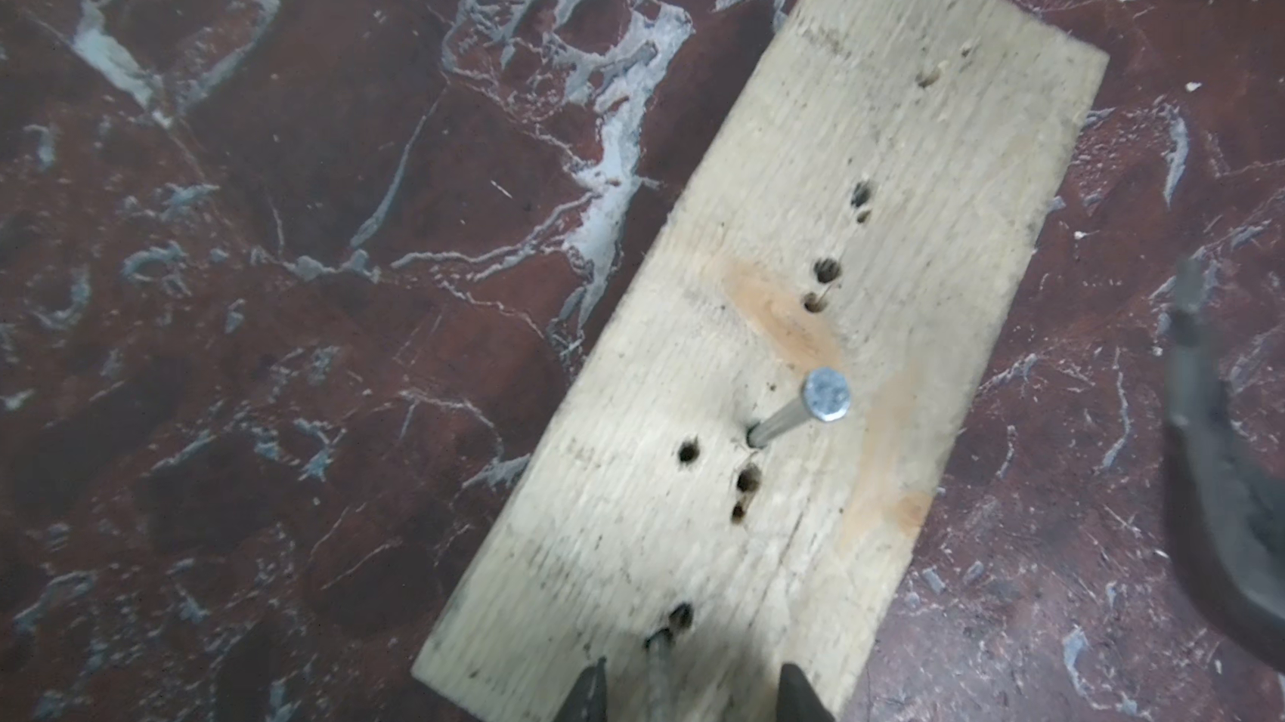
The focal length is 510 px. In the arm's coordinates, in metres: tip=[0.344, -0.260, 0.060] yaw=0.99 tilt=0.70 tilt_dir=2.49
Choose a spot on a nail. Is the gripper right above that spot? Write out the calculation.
Nail: pixel (828, 397)
Spot straight below the gripper: (691, 685)
Gap right in the image ≈ 0.015 m
Gap up in the image ≈ 0.042 m
Image right, in the arm's axes = (cos(yaw), sin(yaw)) = (cos(0.99), sin(0.99)) = (0.549, 0.836)
Image up, in the arm's axes = (-sin(yaw), cos(yaw)) = (-0.836, 0.549)
Move = gap right * image right + gap up * image up = 0.015 * (0.549, 0.836) + 0.042 * (-0.836, 0.549) = (-0.027, 0.036) m
Goal = tip + move = (0.344, -0.260) + (-0.027, 0.036) = (0.317, -0.224) m
Distance to move = sqrt((-0.027)^2 + 0.036^2) = 0.045 m
Lined up (within 0.02 m)? 0.045 >= 0.02, so no
